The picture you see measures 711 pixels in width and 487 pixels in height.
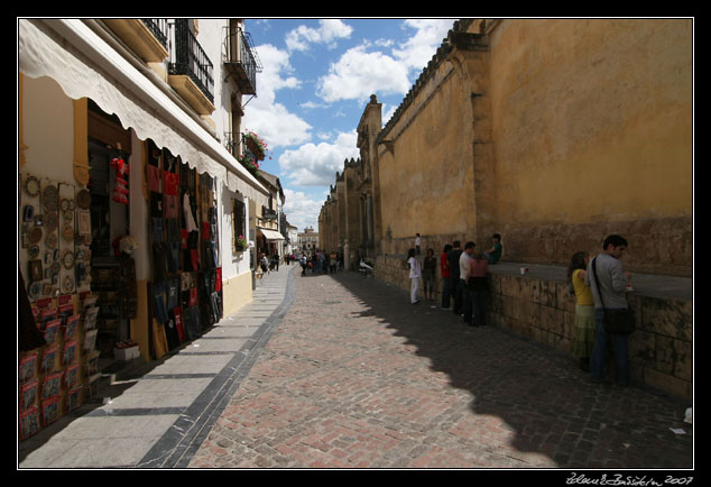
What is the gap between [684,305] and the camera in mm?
3789

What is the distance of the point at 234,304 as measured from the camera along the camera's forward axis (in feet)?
35.4

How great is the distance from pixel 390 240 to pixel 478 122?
12624 mm

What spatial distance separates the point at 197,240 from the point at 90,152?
8.44 feet

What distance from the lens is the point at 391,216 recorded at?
22.5 m

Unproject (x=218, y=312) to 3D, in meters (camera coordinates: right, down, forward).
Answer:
(-3.00, 1.50, 8.96)

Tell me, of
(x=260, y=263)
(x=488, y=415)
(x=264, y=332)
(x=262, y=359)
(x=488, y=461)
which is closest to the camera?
(x=488, y=461)

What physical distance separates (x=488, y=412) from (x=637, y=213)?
4.32 meters

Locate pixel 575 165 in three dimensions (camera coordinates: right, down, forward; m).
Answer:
(4.04, -1.43, 7.54)

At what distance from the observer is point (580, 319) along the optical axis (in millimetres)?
4875

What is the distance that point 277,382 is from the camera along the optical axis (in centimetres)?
486

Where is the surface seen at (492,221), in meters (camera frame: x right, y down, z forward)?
(3.58, -0.57, 10.70)

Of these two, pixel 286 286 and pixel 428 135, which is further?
pixel 286 286

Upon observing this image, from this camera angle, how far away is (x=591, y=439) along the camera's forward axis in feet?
10.5

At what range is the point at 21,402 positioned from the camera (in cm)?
337

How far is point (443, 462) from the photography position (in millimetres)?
2953

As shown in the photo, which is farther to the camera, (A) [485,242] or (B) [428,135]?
(B) [428,135]

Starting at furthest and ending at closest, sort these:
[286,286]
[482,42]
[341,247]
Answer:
[341,247] > [286,286] > [482,42]

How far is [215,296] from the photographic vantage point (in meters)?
8.81

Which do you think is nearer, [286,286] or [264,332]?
[264,332]

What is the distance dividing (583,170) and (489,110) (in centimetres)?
406

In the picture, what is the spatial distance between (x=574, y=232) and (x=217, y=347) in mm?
6665

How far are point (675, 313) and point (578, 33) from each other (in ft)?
18.3
